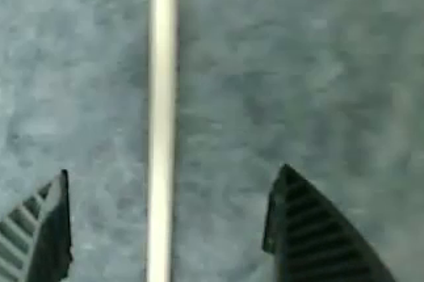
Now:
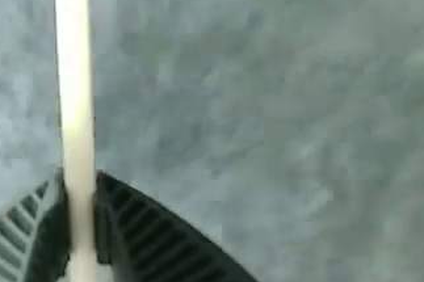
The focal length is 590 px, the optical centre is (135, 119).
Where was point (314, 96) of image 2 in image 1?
out of view
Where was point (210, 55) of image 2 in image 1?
out of view
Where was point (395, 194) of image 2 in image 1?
[414, 60]
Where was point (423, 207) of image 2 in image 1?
out of view
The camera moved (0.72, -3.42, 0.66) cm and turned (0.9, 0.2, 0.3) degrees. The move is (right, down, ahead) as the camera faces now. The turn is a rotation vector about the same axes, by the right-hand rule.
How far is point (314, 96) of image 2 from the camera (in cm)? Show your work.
Same point in image 1: out of view, so can't triangulate
Depth ~ 15.2 cm
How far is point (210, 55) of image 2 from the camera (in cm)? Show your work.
Same point in image 1: out of view, so can't triangulate
Depth ~ 14.9 cm
